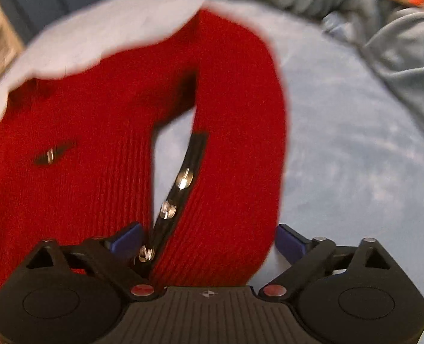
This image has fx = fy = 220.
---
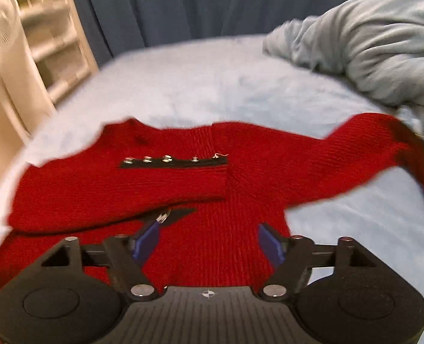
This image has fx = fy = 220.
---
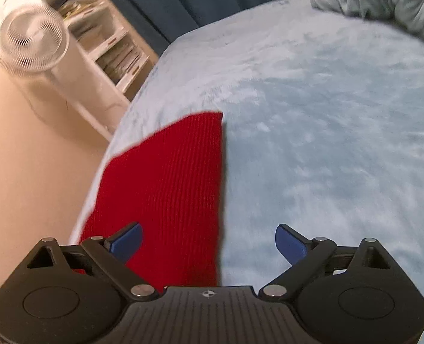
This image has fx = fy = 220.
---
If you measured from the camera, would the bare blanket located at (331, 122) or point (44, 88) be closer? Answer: The bare blanket located at (331, 122).
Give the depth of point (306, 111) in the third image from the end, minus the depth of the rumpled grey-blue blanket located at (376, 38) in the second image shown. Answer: -10.2 cm.
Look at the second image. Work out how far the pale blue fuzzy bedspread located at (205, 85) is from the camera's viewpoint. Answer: 58.3 cm.
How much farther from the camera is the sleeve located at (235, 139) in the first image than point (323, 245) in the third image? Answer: 9.5 cm.
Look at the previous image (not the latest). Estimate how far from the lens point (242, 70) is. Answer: 64.5 cm.
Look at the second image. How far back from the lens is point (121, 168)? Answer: 33.6 cm.
